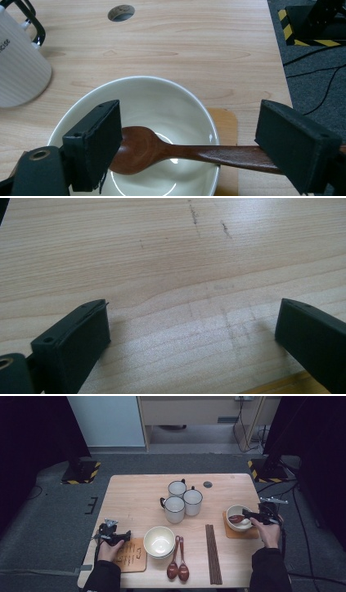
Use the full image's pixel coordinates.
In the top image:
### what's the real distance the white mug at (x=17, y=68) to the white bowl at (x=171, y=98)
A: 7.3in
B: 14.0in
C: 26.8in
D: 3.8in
A: 7.3in

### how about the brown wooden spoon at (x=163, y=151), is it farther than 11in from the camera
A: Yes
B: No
B: No

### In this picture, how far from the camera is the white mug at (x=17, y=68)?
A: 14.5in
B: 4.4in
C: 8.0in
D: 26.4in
C: 8.0in

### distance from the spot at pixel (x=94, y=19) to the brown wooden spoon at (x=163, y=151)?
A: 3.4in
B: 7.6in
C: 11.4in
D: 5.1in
C: 11.4in

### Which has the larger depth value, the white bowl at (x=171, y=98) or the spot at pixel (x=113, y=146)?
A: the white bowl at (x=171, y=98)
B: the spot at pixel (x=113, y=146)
A: the white bowl at (x=171, y=98)

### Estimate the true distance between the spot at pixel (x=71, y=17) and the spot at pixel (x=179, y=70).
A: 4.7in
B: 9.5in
B: 9.5in

